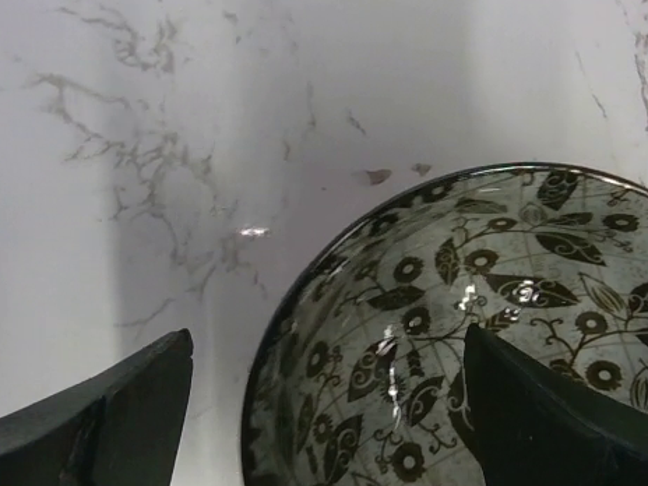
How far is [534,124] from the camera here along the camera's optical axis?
163 mm

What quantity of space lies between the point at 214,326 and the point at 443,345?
0.069 m

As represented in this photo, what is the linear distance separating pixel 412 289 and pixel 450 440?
49 millimetres

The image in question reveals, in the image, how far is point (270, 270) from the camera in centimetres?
16.4

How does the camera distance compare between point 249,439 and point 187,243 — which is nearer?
point 249,439

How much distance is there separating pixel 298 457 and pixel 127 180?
0.300 ft

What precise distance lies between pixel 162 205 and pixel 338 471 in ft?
0.296

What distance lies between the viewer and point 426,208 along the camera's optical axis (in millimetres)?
112

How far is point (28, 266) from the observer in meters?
0.162

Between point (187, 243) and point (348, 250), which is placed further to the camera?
point (187, 243)

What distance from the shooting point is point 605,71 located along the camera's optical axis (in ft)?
0.534

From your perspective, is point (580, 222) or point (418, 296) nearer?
point (580, 222)

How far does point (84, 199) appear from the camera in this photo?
160mm

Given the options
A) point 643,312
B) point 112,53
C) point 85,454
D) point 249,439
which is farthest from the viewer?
point 112,53

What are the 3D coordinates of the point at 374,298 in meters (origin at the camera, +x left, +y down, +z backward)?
(-0.014, 0.015, -0.148)

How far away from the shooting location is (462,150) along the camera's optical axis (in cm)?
16.3

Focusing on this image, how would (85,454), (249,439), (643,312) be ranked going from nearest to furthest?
(85,454) → (249,439) → (643,312)

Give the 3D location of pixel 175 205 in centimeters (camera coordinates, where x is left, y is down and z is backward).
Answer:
(4.3, -1.1, -16.2)

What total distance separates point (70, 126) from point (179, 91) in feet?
0.107

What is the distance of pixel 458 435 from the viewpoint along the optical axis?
0.525 ft

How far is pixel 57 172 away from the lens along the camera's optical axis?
0.523 feet

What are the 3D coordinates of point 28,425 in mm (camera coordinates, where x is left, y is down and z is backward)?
(46, 28, -84)

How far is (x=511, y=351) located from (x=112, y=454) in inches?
3.35
